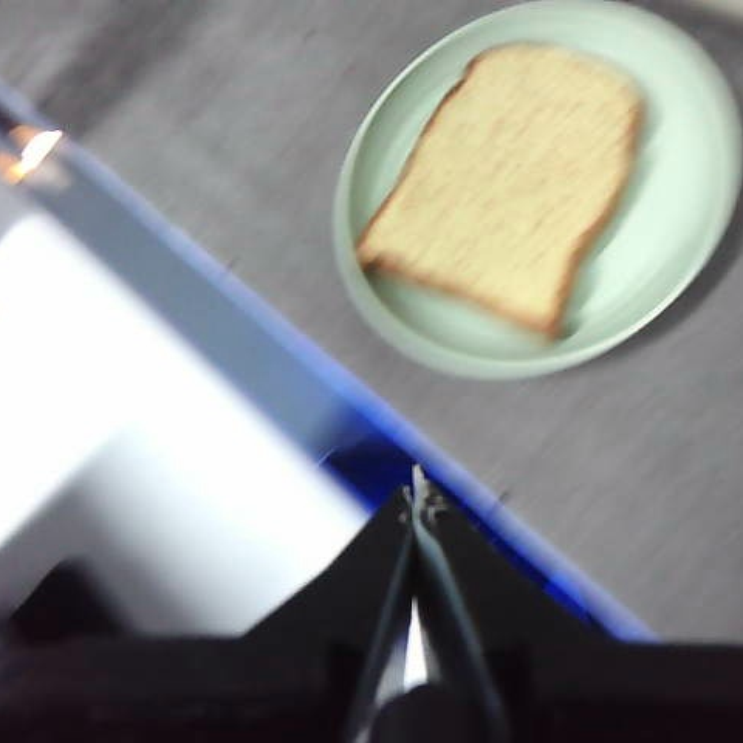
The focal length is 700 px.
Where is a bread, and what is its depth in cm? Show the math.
Pixel: (503, 197)
Edges: (455, 295), (563, 49)
Span in pixels = √((563 − 455)² + (295 − 49)²) = 269 px
Physical span ≈ 14.7 cm
Distance from the camera = focal length × physical span / span in pixels = 700 × 14.7 / 269 = 38.3 cm
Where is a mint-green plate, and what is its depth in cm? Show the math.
Pixel: (669, 223)
Edges: (385, 338), (687, 36)
Span in pixels = √((687 − 385)² + (338 − 36)²) = 427 px
Physical span ≈ 20.9 cm
Distance from the camera = focal length × physical span / span in pixels = 700 × 20.9 / 427 = 34.3 cm
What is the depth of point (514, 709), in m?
0.065
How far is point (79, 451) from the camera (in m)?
0.421
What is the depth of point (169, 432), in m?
0.406
